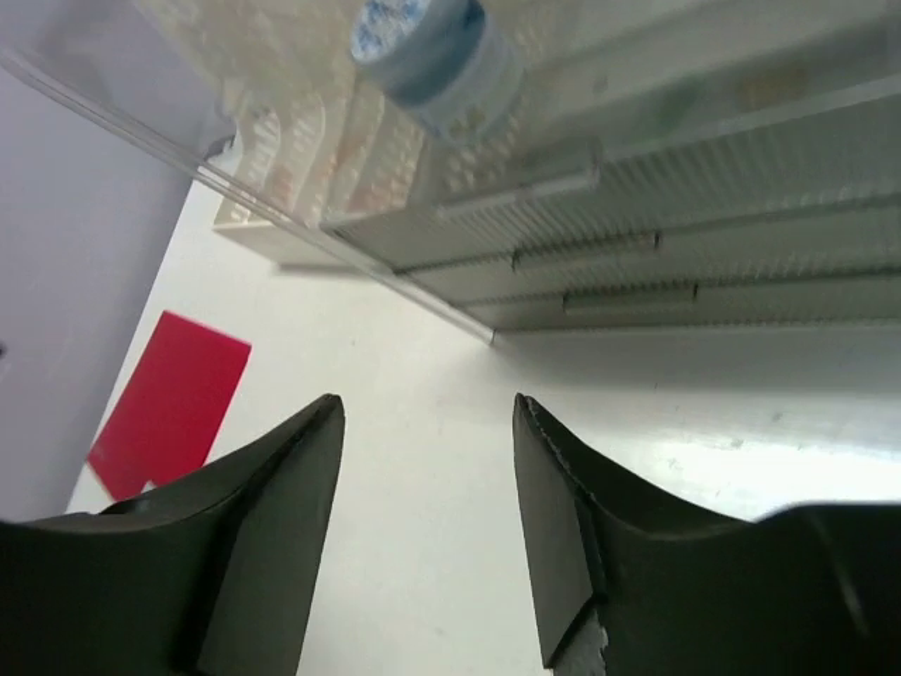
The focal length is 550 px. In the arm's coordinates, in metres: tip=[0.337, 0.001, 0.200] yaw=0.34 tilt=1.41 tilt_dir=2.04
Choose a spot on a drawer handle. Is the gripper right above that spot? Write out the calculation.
Drawer handle: pixel (552, 257)
Where the gripper would land: (670, 513)
Offset right in the picture ~ -0.001 m
Offset up in the picture ~ 0.100 m
Picture right, in the arm's axes = (cos(yaw), sin(yaw)) = (cos(0.34), sin(0.34)) = (0.943, 0.333)
Picture up, in the arm's axes = (-sin(yaw), cos(yaw)) = (-0.333, 0.943)
Move = offset right * picture right + offset up * picture up = -0.001 * (0.943, 0.333) + 0.100 * (-0.333, 0.943) = (-0.034, 0.094) m
Target = tip + move = (0.337, 0.001) + (-0.034, 0.094) = (0.303, 0.095) m
Distance to move = sqrt((-0.034)**2 + 0.094**2) = 0.100 m
Lined up (within 0.02 m)? 0.100 >= 0.02, so no
